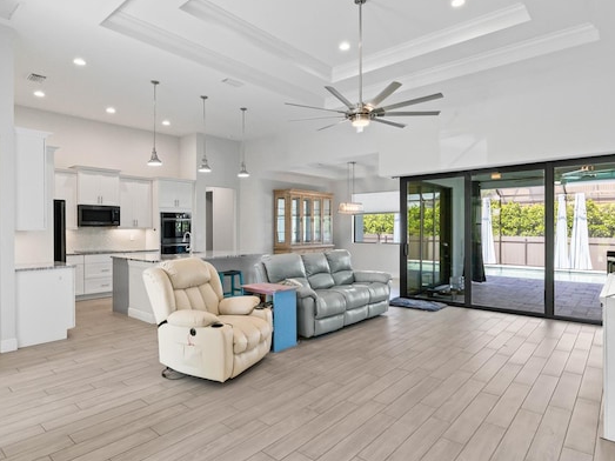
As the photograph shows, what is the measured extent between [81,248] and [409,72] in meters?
6.44

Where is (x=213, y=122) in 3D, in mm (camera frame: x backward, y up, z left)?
(-7424, 2118, 1863)

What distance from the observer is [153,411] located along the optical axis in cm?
270

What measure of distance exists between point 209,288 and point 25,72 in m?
4.02

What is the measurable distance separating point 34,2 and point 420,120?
5375 mm

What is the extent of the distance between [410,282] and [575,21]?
4.46 m

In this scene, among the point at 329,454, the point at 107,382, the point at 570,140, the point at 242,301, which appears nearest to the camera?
the point at 329,454

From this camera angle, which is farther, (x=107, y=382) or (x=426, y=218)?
(x=426, y=218)

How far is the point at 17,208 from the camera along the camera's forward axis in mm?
3992

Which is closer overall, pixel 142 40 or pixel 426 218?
pixel 142 40

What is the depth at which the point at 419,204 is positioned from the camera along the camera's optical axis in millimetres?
7042

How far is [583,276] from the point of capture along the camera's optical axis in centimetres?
555

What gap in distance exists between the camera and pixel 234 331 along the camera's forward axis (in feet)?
10.7

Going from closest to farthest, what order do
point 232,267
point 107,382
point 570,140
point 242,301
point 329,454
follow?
point 329,454, point 107,382, point 242,301, point 570,140, point 232,267

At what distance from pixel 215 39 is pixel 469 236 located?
480cm

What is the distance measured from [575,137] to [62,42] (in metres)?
6.42

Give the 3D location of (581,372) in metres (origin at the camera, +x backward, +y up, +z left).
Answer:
(-3.61, -1.31, -2.51)

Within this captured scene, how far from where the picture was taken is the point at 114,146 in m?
7.53

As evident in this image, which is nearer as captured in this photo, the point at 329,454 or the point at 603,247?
the point at 329,454

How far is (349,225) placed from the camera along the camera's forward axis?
11.0m

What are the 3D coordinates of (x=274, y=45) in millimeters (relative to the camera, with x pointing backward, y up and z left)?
(-4583, 2231, 404)

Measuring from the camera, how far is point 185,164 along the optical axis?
8546 mm

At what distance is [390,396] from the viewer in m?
3.01
